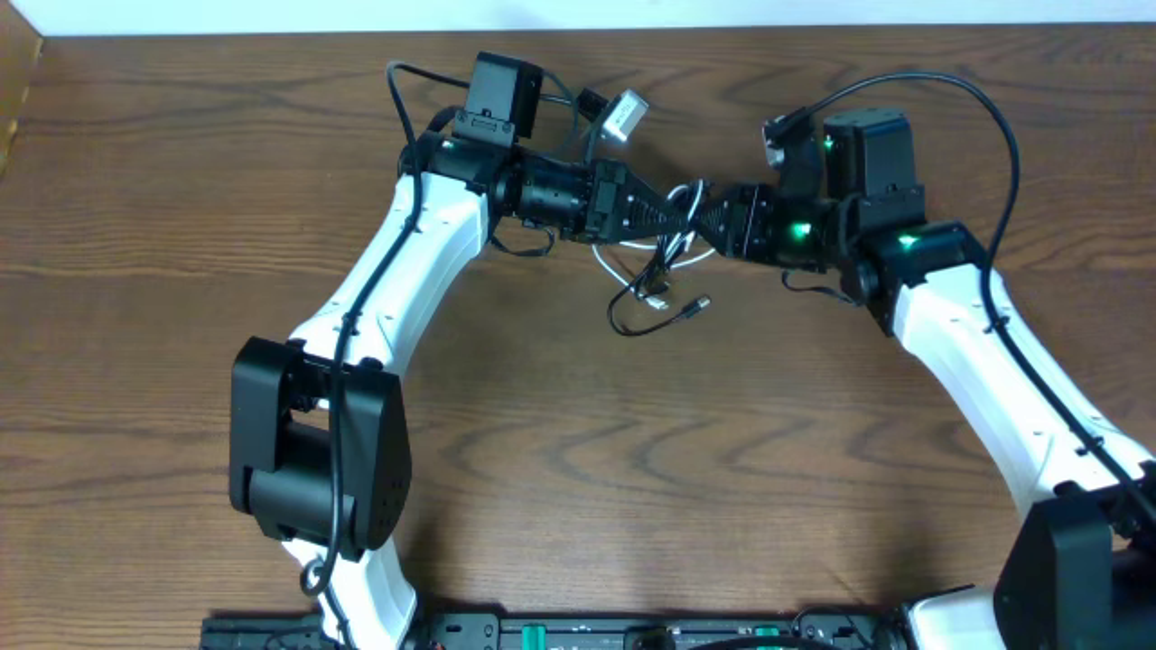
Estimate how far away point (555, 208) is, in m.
0.694
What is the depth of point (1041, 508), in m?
0.419
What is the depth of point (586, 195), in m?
0.690
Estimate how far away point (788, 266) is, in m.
0.737
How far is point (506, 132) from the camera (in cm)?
65.3
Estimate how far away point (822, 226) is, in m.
0.668
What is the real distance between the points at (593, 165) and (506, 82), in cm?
9.7
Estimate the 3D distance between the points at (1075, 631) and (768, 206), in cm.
39.2
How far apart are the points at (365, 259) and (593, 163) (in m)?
0.234
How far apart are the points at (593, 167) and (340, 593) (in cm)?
38.1
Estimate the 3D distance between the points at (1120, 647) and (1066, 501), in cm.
8.9
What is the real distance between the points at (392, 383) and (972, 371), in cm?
34.7
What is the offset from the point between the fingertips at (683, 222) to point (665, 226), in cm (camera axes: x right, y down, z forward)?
-1.8, 0.5, -1.2
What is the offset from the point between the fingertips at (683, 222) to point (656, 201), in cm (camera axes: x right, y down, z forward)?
-2.6, -1.7, -1.8
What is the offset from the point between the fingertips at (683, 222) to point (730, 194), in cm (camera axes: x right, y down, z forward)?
4.1, -2.5, -0.9
